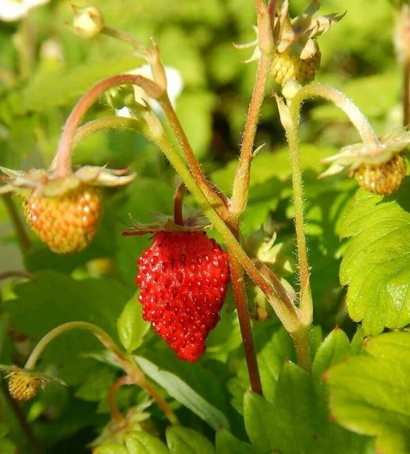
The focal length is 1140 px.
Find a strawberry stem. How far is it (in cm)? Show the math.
Location: (298, 210)
Edges: (281, 99), (309, 324)
Size in pixels = sqrt((309 - 281)^2 + (324 - 99)^2) = 227 px
Real size ≈ 3.1 cm
Distance = focal length * real size / size in pixels = 1140 * 3.1 / 227 = 15.6 cm
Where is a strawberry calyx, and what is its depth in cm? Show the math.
Location: (169, 224)
Edges: (122, 232), (208, 221)
Size in pixels = sqrt((208 - 122)^2 + (232 - 221)^2) = 87 px
Real size ≈ 1.2 cm
Distance = focal length * real size / size in pixels = 1140 * 1.2 / 87 = 15.7 cm
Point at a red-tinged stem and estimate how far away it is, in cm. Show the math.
Location: (116, 353)
Edges: (48, 332), (176, 418)
Size in pixels = sqrt((176 - 48)^2 + (418 - 332)^2) = 154 px
Real size ≈ 2.3 cm
Distance = focal length * real size / size in pixels = 1140 * 2.3 / 154 = 17.0 cm
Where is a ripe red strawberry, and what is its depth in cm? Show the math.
Location: (183, 288)
Edges: (182, 231), (186, 360)
Size in pixels = sqrt((186 - 182)^2 + (360 - 231)^2) = 129 px
Real size ≈ 1.8 cm
Distance = focal length * real size / size in pixels = 1140 * 1.8 / 129 = 15.9 cm
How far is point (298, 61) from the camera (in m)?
0.16
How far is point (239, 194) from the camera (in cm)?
15.3
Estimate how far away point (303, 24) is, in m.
0.16
